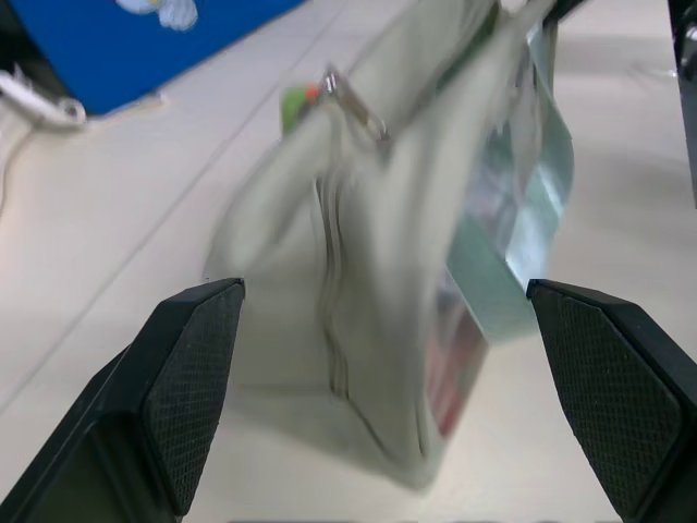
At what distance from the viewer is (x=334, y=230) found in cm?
12.4

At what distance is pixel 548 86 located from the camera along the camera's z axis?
20.4cm

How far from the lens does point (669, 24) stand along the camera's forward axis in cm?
48.6

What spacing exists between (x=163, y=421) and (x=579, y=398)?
7.4cm

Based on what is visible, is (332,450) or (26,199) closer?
(332,450)

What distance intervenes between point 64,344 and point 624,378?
1.021ft

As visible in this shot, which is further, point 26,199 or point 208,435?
point 26,199

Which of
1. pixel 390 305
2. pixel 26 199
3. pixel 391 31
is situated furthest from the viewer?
pixel 26 199

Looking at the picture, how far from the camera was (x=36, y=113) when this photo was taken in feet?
1.30

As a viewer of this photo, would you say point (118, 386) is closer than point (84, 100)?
Yes

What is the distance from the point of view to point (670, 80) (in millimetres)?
421

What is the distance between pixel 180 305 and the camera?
0.08 meters

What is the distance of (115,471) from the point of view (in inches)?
2.26

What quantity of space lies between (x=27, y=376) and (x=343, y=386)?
0.753ft

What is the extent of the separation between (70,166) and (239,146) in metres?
0.16

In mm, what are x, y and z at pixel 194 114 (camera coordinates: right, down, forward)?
(-155, -151, 434)

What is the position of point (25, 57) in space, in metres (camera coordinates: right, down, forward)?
(-0.293, -0.187, 0.385)

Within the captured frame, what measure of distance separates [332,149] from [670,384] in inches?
4.38

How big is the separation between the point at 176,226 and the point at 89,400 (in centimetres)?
29.7

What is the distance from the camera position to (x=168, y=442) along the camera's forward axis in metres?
0.06

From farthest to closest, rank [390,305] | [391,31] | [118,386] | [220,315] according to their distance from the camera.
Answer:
1. [391,31]
2. [390,305]
3. [220,315]
4. [118,386]

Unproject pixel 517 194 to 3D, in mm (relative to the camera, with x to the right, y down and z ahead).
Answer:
(76, -30, 189)

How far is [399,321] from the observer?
0.393 ft
